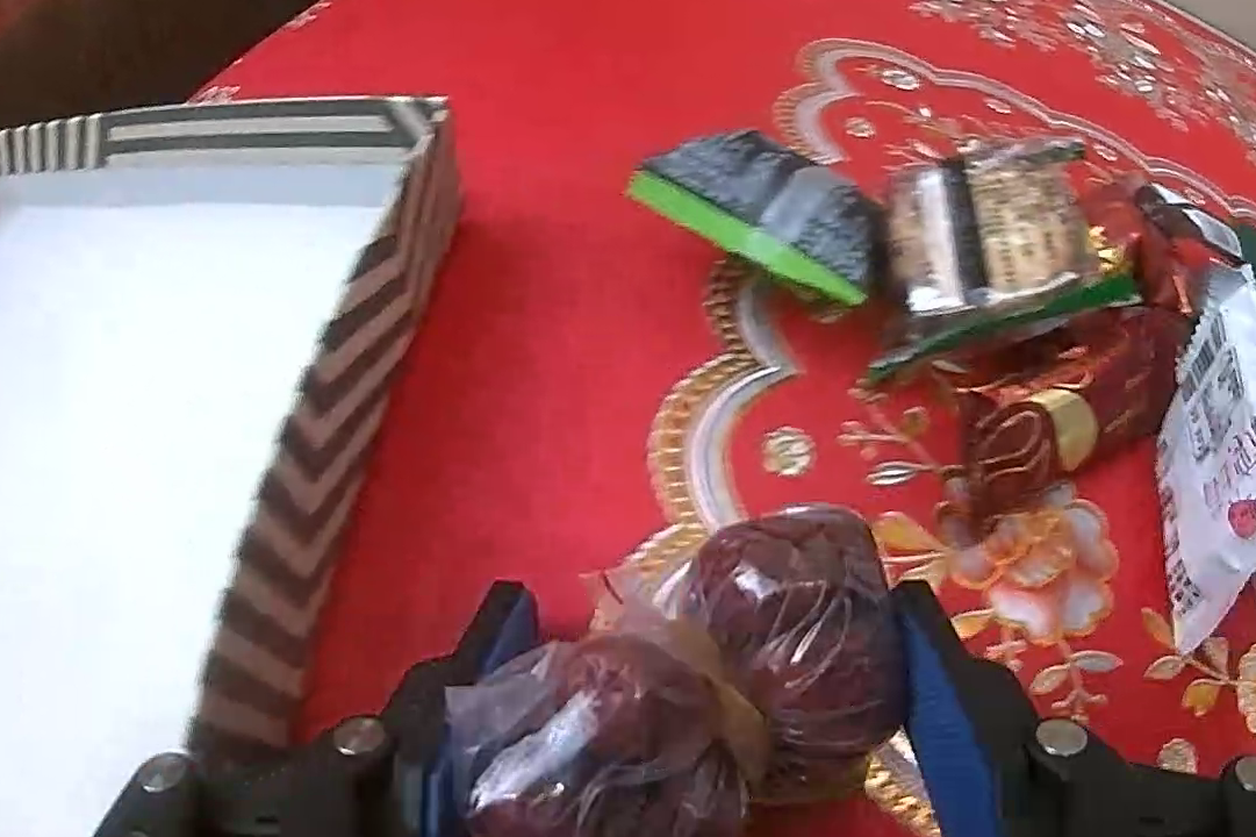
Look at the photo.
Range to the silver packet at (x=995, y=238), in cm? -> about 15 cm
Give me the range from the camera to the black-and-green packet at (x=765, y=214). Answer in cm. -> about 15 cm
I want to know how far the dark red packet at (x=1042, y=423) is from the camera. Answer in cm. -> about 14 cm
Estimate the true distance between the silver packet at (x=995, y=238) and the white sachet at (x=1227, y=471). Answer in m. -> about 0.08 m
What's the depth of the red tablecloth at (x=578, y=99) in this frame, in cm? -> about 22 cm
